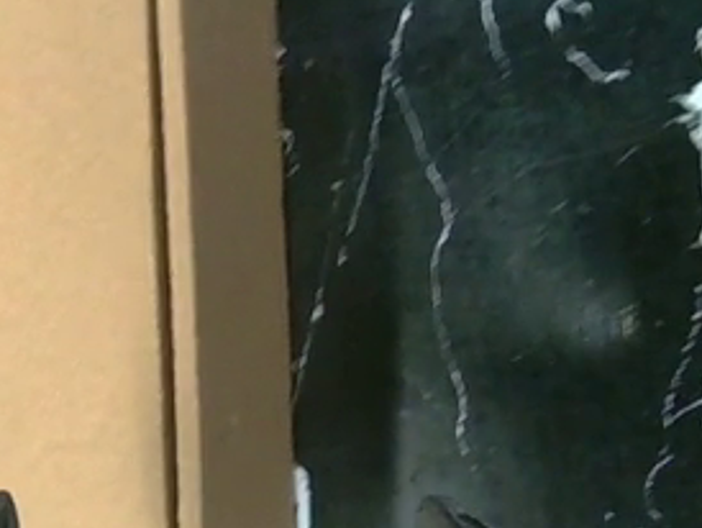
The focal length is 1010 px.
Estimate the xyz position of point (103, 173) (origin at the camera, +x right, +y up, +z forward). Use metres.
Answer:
(-0.049, 0.018, 0.199)

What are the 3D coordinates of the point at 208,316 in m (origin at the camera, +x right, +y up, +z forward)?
(-0.029, -0.011, 0.201)

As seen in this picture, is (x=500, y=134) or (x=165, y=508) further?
(x=500, y=134)

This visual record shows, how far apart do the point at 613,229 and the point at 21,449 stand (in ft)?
0.45

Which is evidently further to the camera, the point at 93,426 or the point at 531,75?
the point at 531,75

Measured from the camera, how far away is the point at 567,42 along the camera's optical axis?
0.23 m

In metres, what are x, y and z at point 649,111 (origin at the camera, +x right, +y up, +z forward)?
(0.063, 0.032, 0.230)

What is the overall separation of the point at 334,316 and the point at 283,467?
0.04 m

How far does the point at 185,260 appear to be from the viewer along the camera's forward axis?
0.641 ft

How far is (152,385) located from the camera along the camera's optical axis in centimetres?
19.5

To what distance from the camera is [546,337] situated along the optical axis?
0.23 meters

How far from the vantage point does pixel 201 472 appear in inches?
7.62

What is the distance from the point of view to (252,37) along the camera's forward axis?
235 mm

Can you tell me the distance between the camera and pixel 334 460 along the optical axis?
0.25 m

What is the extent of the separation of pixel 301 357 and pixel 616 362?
0.243ft

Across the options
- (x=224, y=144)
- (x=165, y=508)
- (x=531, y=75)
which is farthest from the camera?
(x=531, y=75)

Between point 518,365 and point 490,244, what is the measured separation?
2.8 centimetres

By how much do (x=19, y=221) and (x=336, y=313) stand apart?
81 millimetres

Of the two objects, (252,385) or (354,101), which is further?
(354,101)

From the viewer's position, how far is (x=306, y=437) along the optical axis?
0.25 metres

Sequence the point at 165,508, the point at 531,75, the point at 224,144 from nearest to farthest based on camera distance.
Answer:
the point at 165,508 → the point at 224,144 → the point at 531,75

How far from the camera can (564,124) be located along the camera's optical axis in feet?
0.77

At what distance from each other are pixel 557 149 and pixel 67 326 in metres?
0.12
